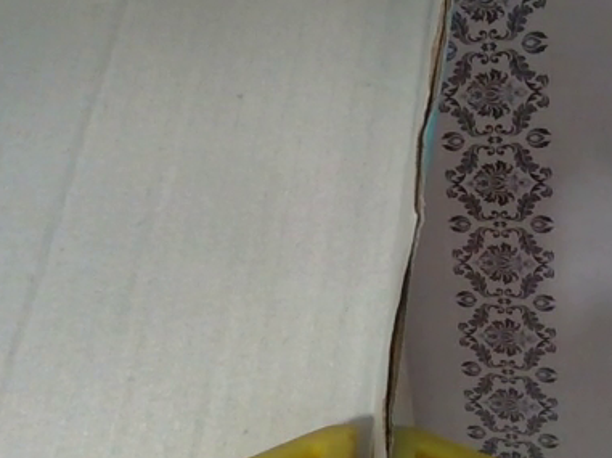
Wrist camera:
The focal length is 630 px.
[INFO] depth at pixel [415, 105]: 9 cm.
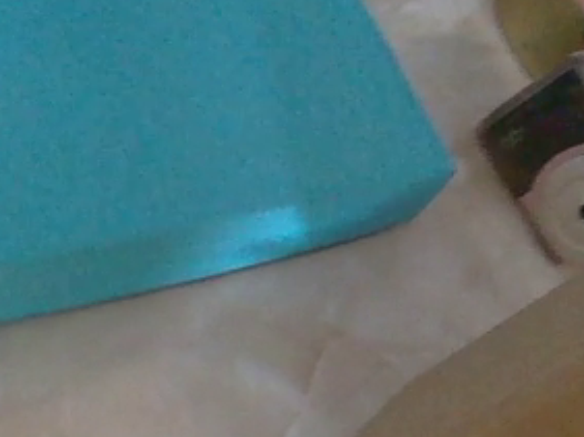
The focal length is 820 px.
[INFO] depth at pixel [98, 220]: 20 cm.
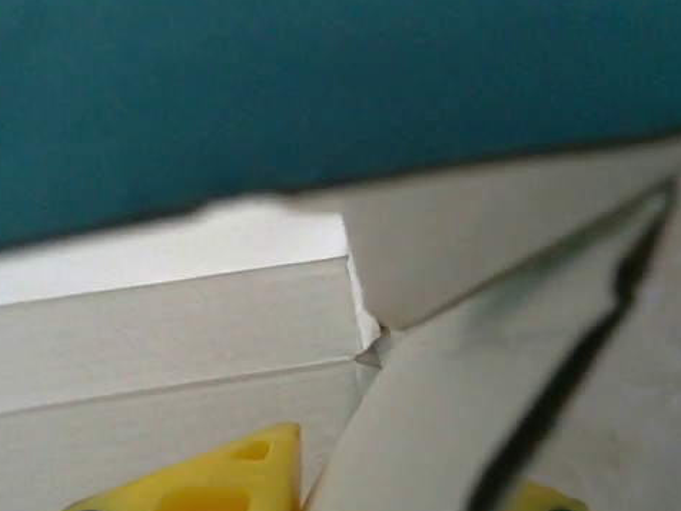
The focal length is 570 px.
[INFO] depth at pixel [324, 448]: 14 cm.
